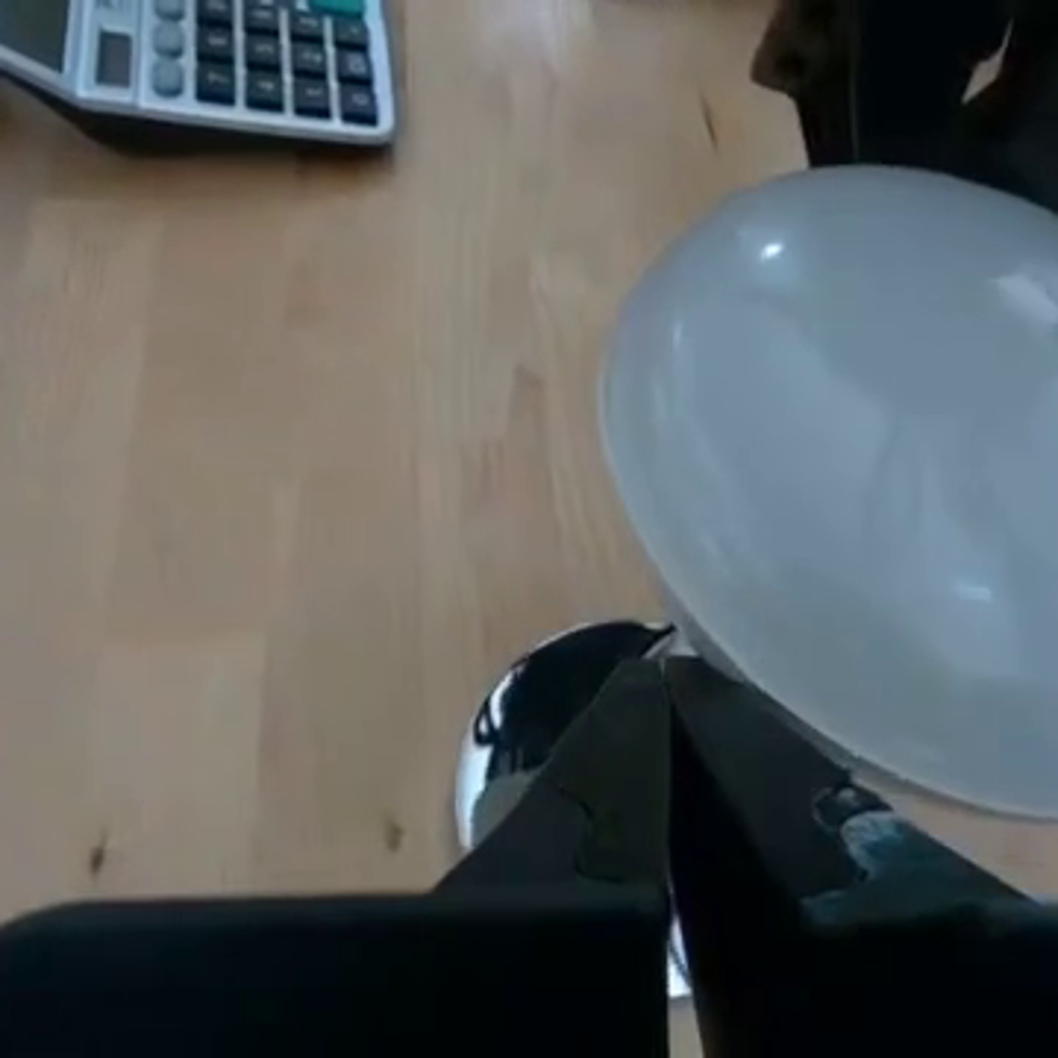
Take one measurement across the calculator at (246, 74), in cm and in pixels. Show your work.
Physical span ≈ 13.3 cm
Edge pixels: (4, 74), (392, 74)
Span in the image = 392 - 4 = 388 px
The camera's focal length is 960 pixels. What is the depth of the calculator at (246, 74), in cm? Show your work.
Depth = focal length * physical span / span in the image = 960 * 13.3 / 388 = 32.9 cm
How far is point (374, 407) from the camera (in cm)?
30.7
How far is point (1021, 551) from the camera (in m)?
0.114
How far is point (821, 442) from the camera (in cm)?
11.4
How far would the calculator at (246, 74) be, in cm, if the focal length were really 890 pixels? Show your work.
Depth = focal length * physical span / span in the image = 890 * 13.3 / 388 = 30.5 cm
